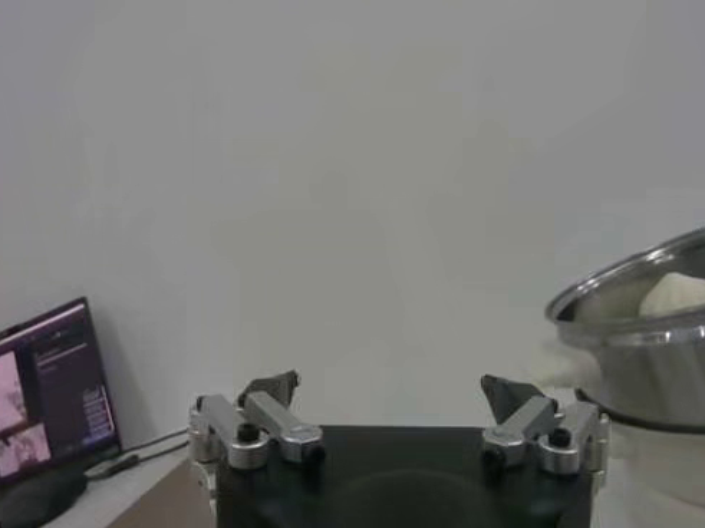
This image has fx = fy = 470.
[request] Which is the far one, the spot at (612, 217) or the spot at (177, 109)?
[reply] spot at (177, 109)
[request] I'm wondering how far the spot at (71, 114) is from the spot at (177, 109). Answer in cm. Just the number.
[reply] 21.4
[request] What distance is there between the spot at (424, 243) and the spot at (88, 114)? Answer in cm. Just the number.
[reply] 64.0
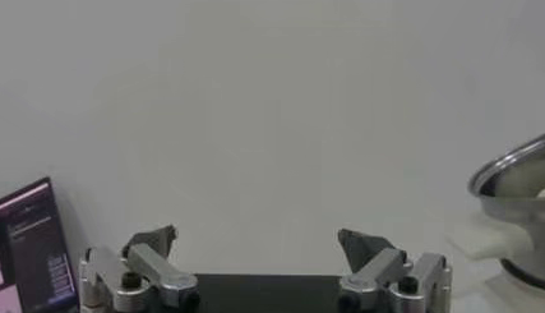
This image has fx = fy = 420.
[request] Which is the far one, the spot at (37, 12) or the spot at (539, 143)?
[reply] spot at (37, 12)
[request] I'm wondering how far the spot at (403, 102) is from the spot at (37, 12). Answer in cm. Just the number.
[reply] 76.0
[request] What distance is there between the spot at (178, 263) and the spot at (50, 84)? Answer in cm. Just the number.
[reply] 45.7
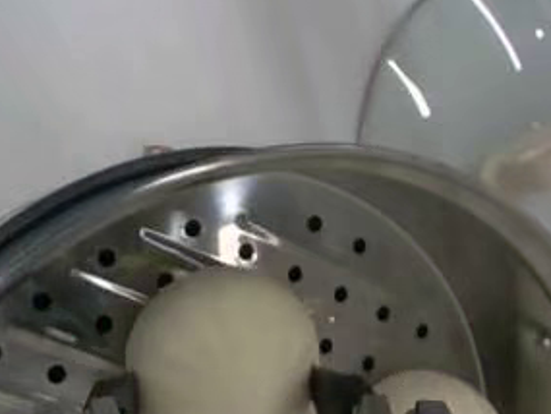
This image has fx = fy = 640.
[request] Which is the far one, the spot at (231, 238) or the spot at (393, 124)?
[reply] spot at (393, 124)
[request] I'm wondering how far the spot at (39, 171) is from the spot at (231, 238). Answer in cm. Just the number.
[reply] 15.9
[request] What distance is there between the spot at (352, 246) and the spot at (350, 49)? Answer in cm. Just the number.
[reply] 21.1
